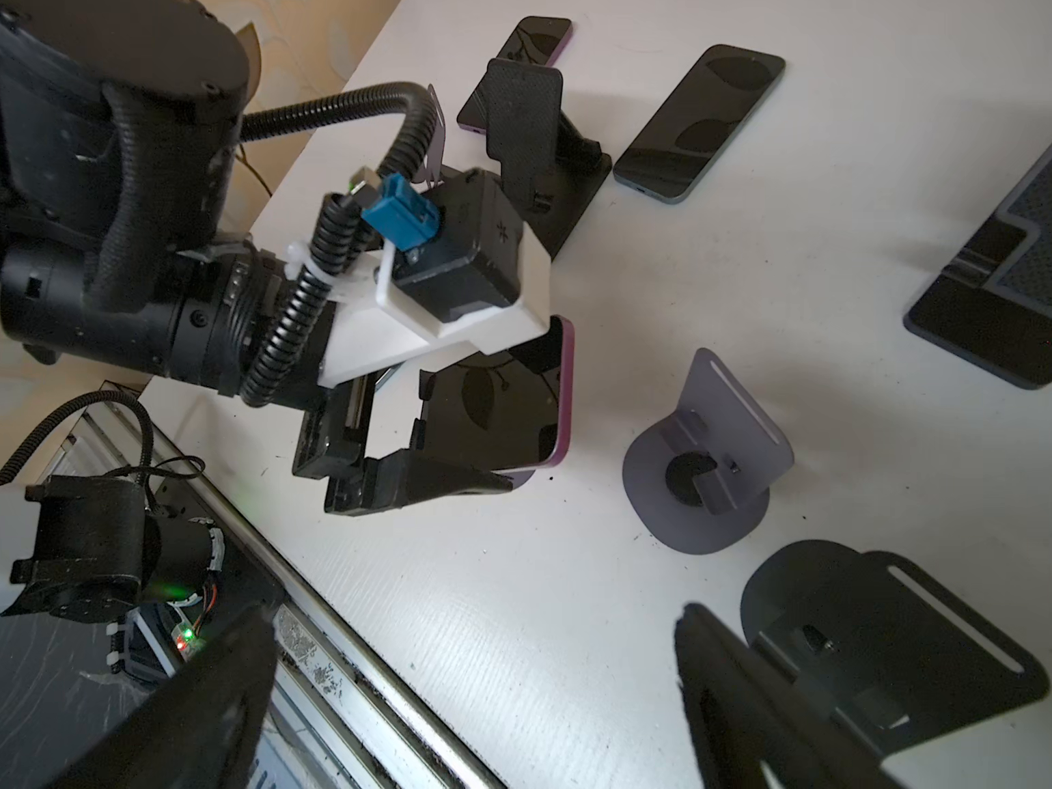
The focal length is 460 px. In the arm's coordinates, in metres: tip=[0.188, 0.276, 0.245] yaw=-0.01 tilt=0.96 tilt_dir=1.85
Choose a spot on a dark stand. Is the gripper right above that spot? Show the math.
Dark stand: at (881, 628)
Where the gripper would land: (613, 614)
Offset right in the picture ≈ 0.113 m
Offset up in the picture ≈ -0.003 m
Picture right, in the arm's axes = (cos(yaw), sin(yaw)) = (cos(-0.01), sin(-0.01)) = (1.000, -0.010)
Picture up, in the arm's axes = (-sin(yaw), cos(yaw)) = (0.010, 1.000)
Move = offset right * picture right + offset up * picture up = 0.113 * (1.000, -0.010) + (-0.003) * (0.010, 1.000) = (0.113, -0.004) m
New position = tip + move = (0.188, 0.276) + (0.113, -0.004) = (0.301, 0.272) m
Length of the move = sqrt(0.113^2 + (-0.004)^2) = 0.113 m
Lined up (within 0.02 m)? 0.113 >= 0.02, so no
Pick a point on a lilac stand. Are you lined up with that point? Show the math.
Lilac stand: at (718, 431)
Where the gripper would land: (613, 614)
Offset right in the picture ≈ 0.071 m
Offset up in the picture ≈ 0.080 m
Picture right, in the arm's axes = (cos(yaw), sin(yaw)) = (cos(-0.01), sin(-0.01)) = (1.000, -0.010)
Picture up, in the arm's axes = (-sin(yaw), cos(yaw)) = (0.010, 1.000)
Move = offset right * picture right + offset up * picture up = 0.071 * (1.000, -0.010) + 0.080 * (0.010, 1.000) = (0.072, 0.079) m
New position = tip + move = (0.188, 0.276) + (0.072, 0.079) = (0.260, 0.355) m
Length of the move = sqrt(0.072^2 + 0.079^2) = 0.107 m
Lined up (within 0.02 m)? 0.107 >= 0.02, so no
